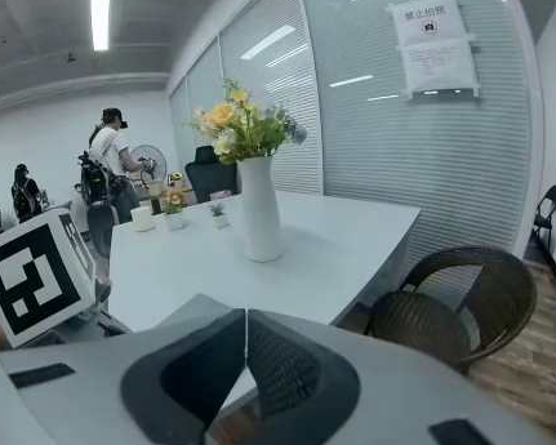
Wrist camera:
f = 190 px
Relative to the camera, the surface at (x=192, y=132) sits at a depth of 2.518 metres.
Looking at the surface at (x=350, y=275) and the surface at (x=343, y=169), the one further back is the surface at (x=343, y=169).
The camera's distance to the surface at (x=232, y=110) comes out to 0.262 metres.
